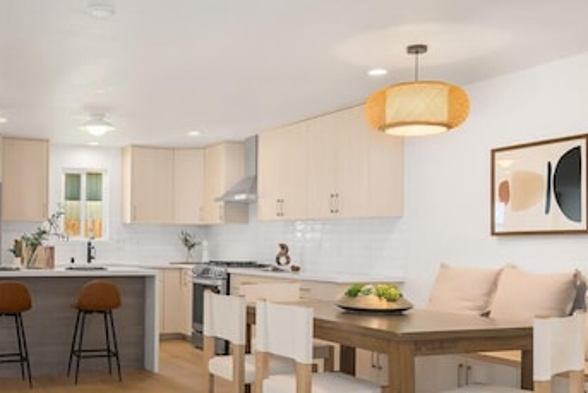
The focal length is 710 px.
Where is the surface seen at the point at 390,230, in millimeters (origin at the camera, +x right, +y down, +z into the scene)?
(826, 308, 6386)

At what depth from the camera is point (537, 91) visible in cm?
515

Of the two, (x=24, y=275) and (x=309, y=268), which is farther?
(x=309, y=268)

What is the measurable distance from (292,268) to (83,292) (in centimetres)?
247

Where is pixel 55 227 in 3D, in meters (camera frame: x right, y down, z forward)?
(-2.89, 0.37, 8.30)

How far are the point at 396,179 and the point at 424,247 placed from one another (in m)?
0.62

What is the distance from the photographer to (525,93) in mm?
5231

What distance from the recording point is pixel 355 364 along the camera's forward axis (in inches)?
198

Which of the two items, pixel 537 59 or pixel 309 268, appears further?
pixel 309 268

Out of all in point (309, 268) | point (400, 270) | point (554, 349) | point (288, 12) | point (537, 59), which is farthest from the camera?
point (309, 268)

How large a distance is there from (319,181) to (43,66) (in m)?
2.87

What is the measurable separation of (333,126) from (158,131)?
2036 mm

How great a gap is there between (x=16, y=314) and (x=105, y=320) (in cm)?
91

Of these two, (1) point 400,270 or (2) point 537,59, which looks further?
(1) point 400,270

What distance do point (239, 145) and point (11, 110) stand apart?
2916mm

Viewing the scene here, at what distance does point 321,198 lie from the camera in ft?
22.0

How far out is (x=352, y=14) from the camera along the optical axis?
12.9ft

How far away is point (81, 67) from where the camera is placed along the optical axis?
4.82m

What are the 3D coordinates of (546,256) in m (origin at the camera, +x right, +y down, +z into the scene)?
(1.66, 0.41, 5.00)

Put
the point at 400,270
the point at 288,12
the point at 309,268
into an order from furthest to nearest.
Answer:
the point at 309,268
the point at 400,270
the point at 288,12

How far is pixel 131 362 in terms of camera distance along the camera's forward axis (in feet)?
21.1

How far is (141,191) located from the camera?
8567mm

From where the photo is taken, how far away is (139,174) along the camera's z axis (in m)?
8.56
